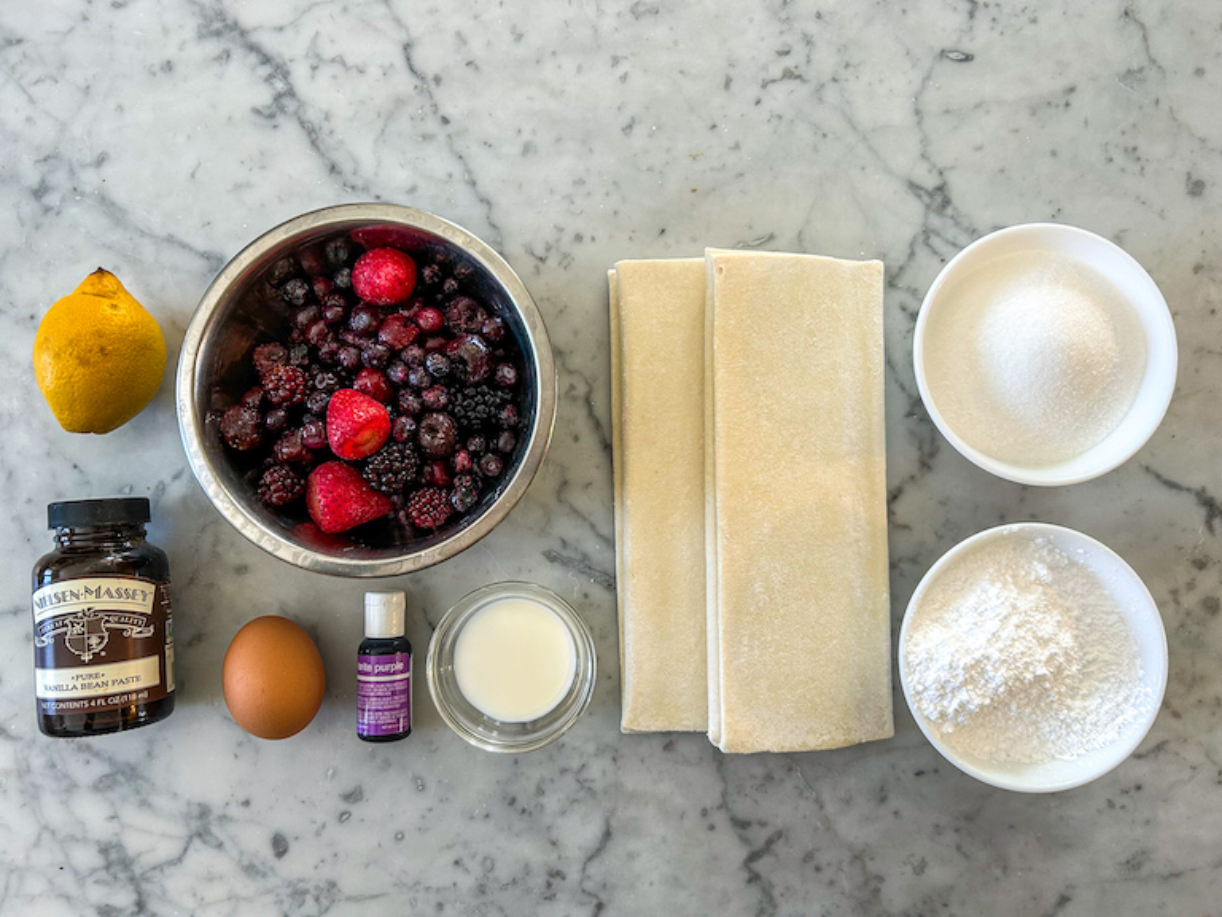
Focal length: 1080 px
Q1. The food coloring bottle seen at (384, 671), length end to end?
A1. 2.8 inches

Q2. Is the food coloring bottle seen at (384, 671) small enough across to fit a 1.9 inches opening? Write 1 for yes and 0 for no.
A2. 1

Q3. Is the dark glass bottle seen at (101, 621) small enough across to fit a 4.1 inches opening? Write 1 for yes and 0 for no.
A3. 1

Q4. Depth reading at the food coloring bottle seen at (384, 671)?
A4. 20.6 inches

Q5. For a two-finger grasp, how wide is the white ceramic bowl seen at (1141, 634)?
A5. 4.9 inches

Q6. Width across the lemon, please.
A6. 2.4 inches

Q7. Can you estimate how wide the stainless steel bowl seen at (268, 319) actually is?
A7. 6.5 inches

